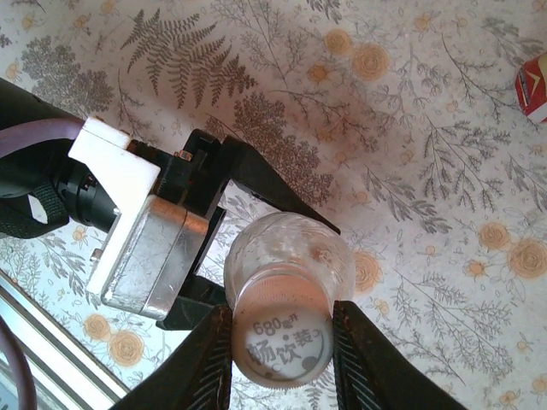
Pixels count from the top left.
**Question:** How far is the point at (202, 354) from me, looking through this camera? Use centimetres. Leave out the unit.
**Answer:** 6.4

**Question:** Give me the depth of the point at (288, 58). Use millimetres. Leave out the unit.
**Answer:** 353

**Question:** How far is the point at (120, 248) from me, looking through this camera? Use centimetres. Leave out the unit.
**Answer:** 11.6

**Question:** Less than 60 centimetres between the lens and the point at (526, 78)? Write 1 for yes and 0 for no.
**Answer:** 1

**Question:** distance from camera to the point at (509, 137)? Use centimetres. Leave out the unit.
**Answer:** 33.6

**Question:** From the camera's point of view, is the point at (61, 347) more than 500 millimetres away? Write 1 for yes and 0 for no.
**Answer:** 0

